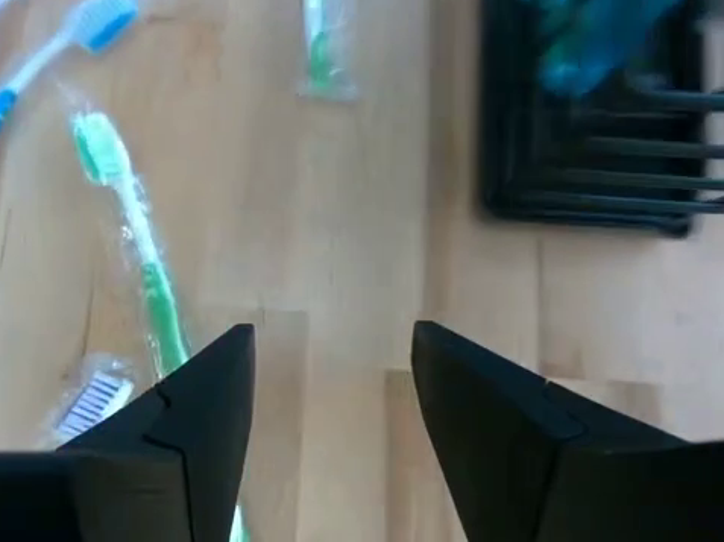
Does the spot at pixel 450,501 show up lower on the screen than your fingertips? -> yes
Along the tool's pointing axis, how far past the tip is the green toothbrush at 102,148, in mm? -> around 113 millimetres
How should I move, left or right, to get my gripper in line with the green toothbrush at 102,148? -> left
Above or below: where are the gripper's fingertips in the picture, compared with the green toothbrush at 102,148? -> below
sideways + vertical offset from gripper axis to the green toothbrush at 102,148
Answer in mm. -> left: 91 millimetres, then up: 29 millimetres
